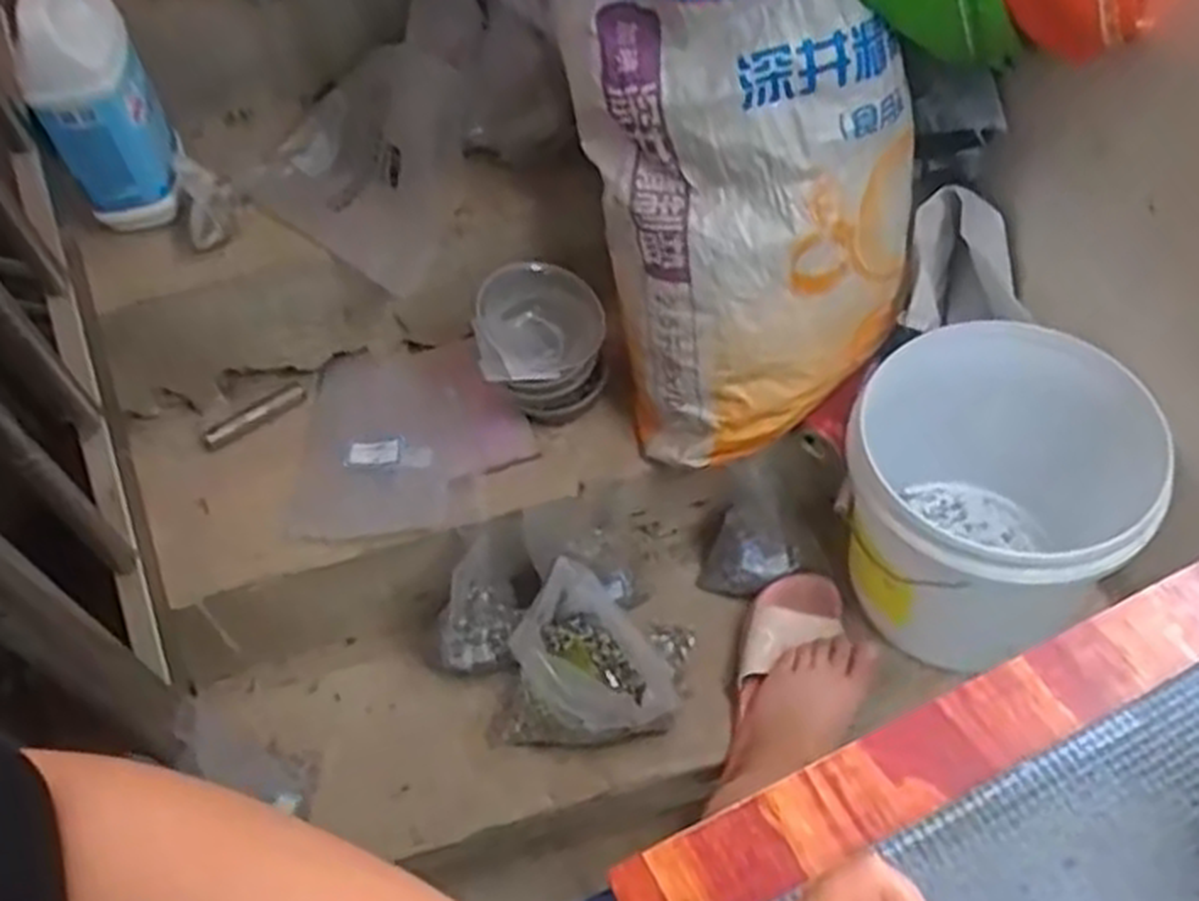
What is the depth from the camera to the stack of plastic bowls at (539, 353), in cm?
99.4
